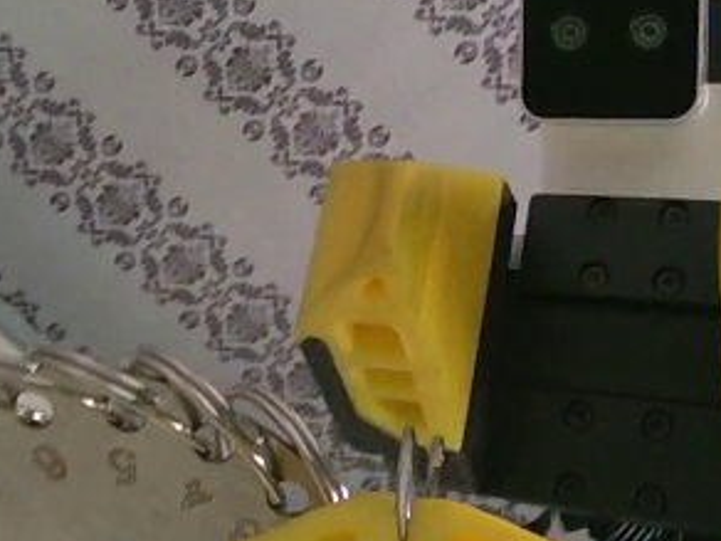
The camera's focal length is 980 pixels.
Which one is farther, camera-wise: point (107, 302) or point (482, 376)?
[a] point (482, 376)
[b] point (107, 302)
b
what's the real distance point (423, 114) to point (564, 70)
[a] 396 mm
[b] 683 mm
a
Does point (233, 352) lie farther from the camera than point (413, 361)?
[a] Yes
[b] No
a
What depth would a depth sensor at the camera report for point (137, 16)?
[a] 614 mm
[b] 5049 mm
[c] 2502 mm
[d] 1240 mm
a
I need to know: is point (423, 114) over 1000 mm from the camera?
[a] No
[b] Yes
a
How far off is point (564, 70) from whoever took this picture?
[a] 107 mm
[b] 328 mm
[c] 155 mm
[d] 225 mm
d
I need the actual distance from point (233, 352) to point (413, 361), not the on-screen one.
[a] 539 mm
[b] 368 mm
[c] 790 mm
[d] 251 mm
a
